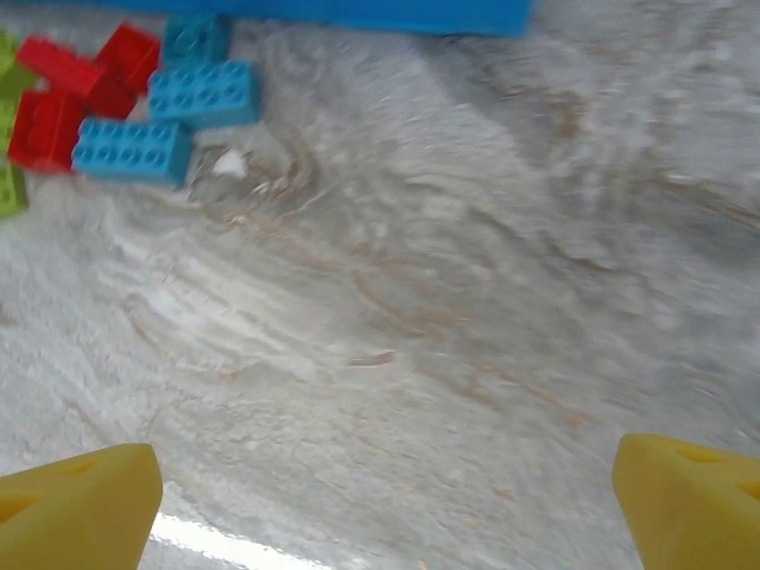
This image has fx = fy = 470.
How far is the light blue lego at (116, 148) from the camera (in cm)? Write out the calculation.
True span: about 6.6 cm
Opposite edges: (77, 146), (190, 154)
Apparent span = sqrt((190 - 77)^2 + (154 - 146)^2) = 113 px
Depth = focal length * true span / apparent span = 470 * 6.6 / 113 = 27.5 cm
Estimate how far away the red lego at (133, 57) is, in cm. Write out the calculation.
True span: about 3.3 cm
Opposite edges: (118, 78), (150, 35)
Apparent span = sqrt((150 - 118)^2 + (78 - 35)^2) = 54 px
Depth = focal length * true span / apparent span = 470 * 3.3 / 54 = 28.7 cm
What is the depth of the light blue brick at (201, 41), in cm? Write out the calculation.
True span: about 4.1 cm
Opposite edges: (162, 41), (229, 41)
Apparent span = 229 - 162 = 67 px
Depth = focal length * true span / apparent span = 470 * 4.1 / 67 = 28.8 cm
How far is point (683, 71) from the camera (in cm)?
25.8
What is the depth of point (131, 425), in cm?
25.7
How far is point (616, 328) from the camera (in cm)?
23.3
